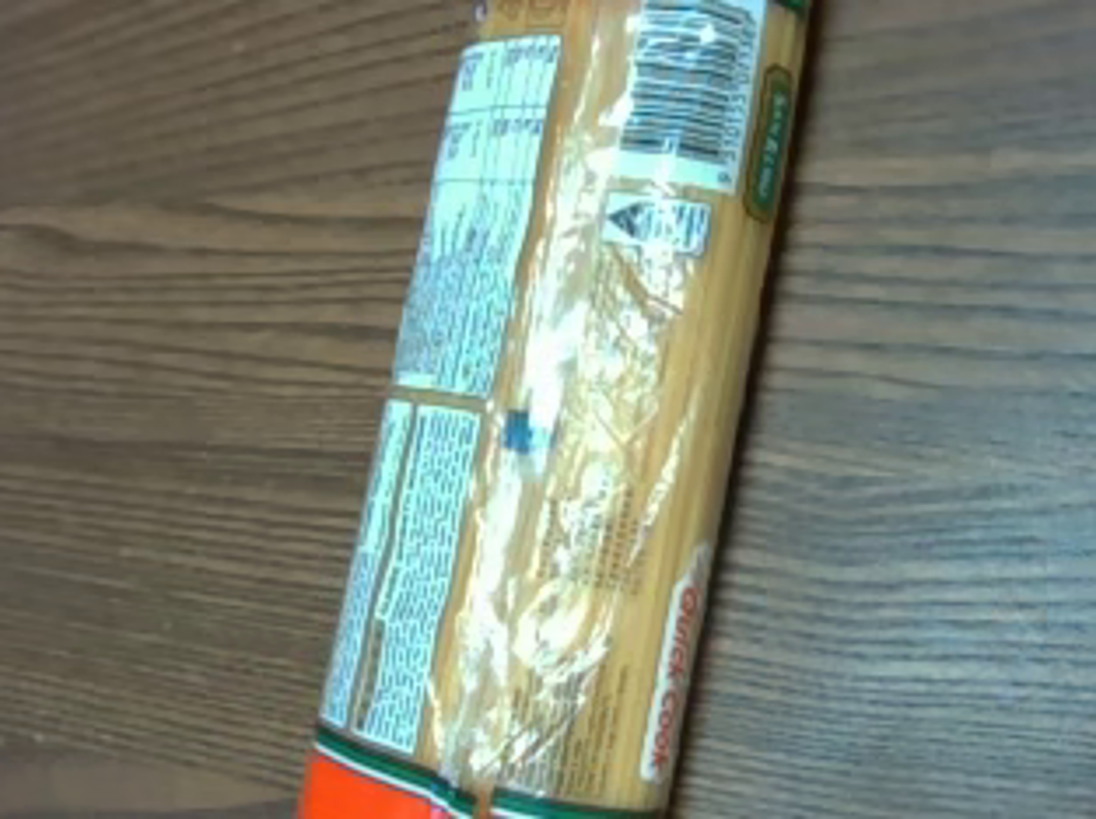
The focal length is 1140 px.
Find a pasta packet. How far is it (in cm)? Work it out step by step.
Location: (569, 498)
Edges: (379, 442), (728, 499)
Size in the image = √((728 - 379)² + (499 - 442)²) = 354 px
Real size ≈ 8.0 cm
Distance = focal length · real size / size in the image = 1140 · 8.0 / 354 = 25.8 cm
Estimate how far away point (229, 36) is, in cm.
34.2
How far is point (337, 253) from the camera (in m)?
0.313
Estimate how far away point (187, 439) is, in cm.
32.4
